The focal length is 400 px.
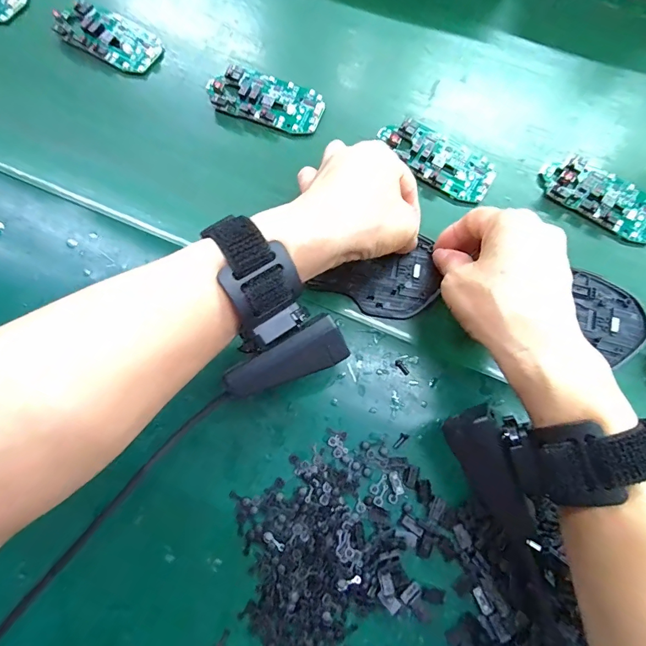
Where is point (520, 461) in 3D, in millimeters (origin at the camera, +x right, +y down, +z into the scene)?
(105, 73, 211)

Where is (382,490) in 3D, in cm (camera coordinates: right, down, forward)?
(3.8, 10.8, 25.7)

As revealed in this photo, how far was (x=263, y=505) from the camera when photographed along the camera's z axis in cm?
25.4

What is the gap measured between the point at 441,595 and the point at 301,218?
24.0 cm

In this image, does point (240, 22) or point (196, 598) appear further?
point (240, 22)

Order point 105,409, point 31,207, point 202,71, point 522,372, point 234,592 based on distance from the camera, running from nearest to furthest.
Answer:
point 105,409 < point 522,372 < point 234,592 < point 31,207 < point 202,71

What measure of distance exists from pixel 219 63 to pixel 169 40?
49 mm

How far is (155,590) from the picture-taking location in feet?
0.820

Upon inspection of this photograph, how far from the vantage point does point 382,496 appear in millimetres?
257

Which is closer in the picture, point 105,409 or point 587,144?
point 105,409

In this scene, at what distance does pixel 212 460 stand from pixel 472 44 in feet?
1.361

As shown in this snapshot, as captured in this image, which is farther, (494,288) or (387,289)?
(387,289)

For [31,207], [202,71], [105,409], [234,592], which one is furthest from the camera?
[202,71]

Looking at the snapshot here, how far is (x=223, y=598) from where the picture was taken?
0.245m

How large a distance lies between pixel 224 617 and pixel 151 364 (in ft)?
0.579

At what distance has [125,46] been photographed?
33.6cm

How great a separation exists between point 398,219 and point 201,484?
0.681 ft

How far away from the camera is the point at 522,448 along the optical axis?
0.691 feet

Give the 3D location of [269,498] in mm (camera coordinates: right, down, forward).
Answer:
(-34, 113, 256)

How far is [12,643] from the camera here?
9.29 inches

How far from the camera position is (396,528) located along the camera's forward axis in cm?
25.1

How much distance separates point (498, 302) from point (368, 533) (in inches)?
6.35

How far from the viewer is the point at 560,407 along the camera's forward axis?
7.21 inches
